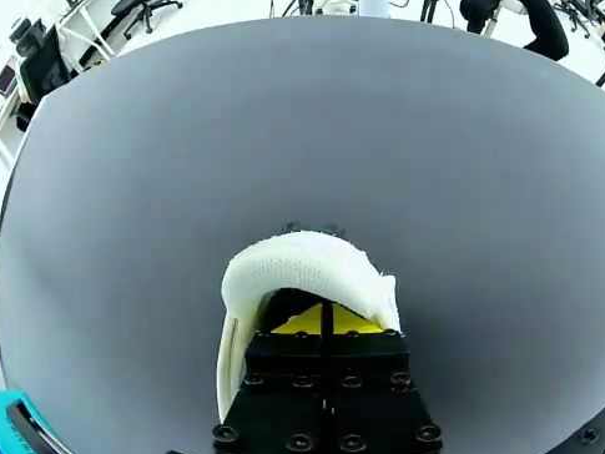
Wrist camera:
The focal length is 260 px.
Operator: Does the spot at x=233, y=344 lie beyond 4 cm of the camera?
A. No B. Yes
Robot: B.
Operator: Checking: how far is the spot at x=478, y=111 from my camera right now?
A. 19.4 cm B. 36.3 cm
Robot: A.
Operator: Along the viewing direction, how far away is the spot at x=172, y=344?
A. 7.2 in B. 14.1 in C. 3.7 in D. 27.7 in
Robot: A.
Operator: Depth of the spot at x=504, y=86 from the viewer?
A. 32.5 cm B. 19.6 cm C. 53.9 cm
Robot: B.
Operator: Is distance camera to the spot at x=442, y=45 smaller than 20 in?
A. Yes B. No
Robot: A.
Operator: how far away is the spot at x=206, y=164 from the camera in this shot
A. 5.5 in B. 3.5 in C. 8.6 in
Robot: C.
